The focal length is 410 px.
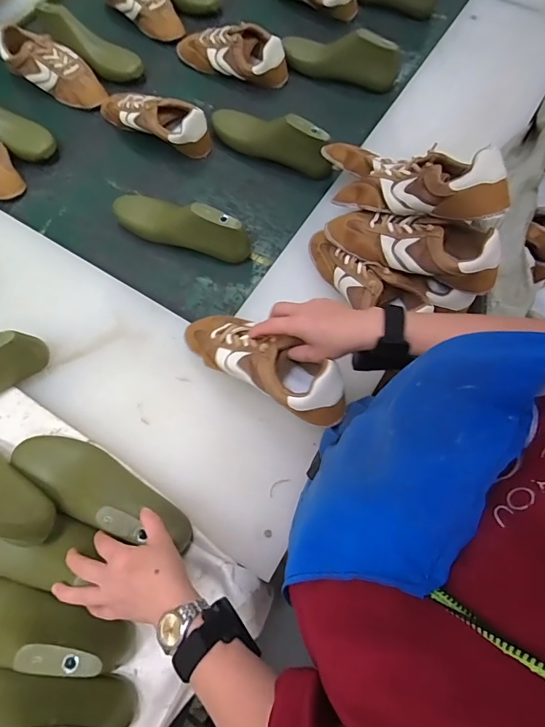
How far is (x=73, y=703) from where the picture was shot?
43.3 centimetres

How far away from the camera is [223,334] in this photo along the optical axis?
0.545m

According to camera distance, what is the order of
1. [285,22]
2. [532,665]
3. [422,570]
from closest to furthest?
[532,665] < [422,570] < [285,22]

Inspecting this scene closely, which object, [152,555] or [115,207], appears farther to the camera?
[115,207]

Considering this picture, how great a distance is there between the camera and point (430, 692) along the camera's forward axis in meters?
0.162

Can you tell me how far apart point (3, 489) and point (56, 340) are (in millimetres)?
242

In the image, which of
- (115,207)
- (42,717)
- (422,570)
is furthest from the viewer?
(115,207)

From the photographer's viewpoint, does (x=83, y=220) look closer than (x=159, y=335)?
No

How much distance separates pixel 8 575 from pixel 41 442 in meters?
0.161

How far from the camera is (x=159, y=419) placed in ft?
1.971

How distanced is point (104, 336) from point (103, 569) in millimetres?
340

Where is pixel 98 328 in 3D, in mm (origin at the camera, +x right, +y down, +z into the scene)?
(-271, -55, 647)

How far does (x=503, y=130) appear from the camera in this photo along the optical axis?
90.1cm

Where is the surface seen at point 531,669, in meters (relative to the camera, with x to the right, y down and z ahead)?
(0.087, 0.103, 0.140)

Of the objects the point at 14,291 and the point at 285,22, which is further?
the point at 285,22

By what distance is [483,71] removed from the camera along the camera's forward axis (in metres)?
0.914

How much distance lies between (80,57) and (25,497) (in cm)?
89.2

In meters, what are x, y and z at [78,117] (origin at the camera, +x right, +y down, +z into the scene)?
(-0.409, -0.518, 0.873)

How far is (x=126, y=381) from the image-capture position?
0.620 meters

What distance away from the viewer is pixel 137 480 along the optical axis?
558mm

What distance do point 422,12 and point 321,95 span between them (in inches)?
16.20

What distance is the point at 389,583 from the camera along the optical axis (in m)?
0.196

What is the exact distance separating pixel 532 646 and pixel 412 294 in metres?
0.541
